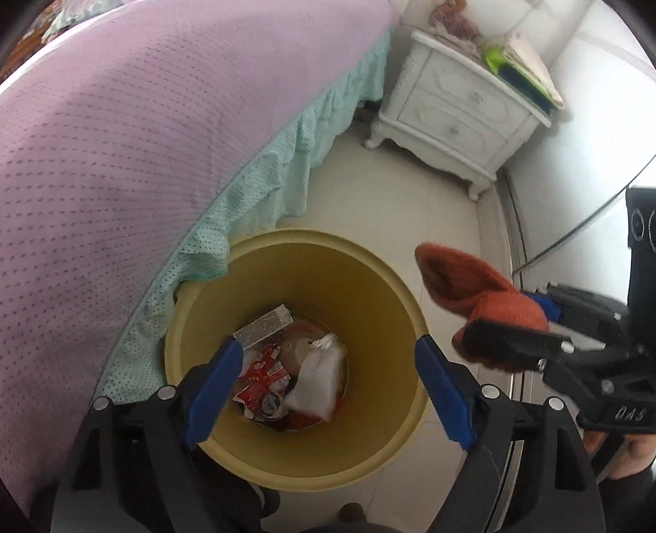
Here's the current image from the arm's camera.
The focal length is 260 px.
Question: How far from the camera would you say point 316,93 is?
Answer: 299 mm.

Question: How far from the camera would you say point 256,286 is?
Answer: 368 mm.

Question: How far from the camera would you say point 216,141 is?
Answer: 150 mm.

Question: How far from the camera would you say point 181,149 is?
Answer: 116 mm.

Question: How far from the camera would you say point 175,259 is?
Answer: 174 mm.

